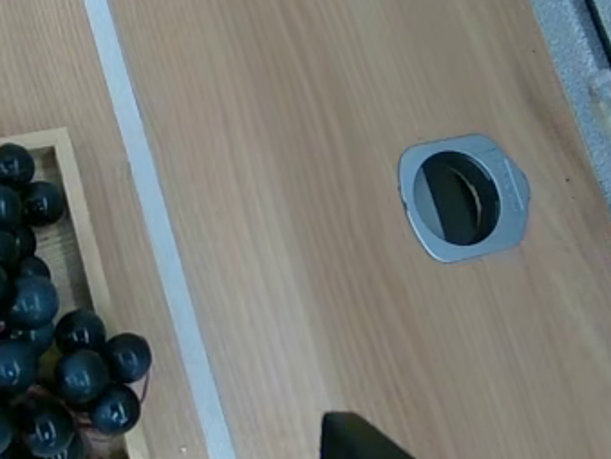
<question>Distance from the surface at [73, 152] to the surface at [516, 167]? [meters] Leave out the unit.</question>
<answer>0.258</answer>
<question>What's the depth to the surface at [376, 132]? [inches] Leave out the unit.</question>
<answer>16.0</answer>
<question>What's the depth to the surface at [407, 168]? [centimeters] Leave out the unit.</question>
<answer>40.8</answer>
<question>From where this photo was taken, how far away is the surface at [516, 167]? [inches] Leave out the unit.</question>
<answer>17.2</answer>
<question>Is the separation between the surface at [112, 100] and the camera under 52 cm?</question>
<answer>yep</answer>
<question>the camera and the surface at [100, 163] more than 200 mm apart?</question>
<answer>yep</answer>
